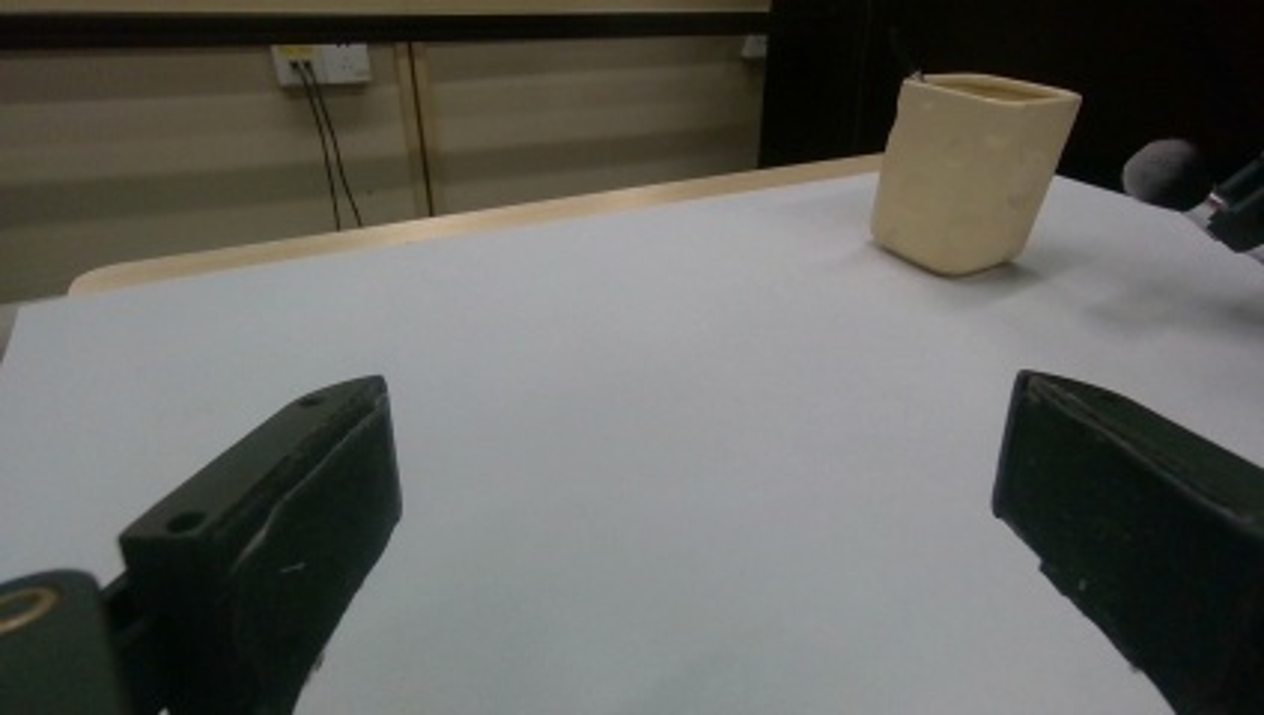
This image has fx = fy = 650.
How much is the width of the cup?
[A] 52mm
[B] 97mm
B
Need depth of the socket at (341, 61) from the camera.
[A] 3230mm
[B] 1257mm
[C] 2015mm
B
depth from camera for the cup
[A] 695mm
[B] 360mm
[C] 186mm
B
